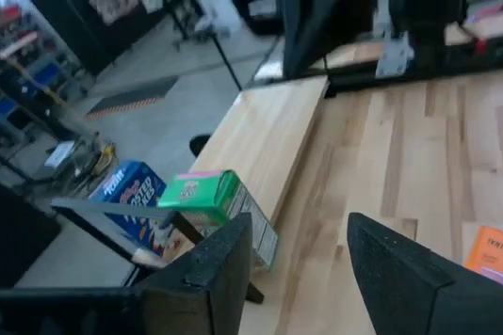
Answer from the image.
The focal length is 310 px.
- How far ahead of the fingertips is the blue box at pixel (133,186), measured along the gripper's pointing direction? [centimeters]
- 22.0 centimeters
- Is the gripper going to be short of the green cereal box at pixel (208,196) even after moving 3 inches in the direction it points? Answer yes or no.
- Yes
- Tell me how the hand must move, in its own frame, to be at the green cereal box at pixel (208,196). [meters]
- Left 0.065 meters, down 0.052 meters, forward 0.138 meters
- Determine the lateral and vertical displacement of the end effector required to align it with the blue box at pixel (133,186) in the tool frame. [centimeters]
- Left 16.9 centimeters, down 7.8 centimeters
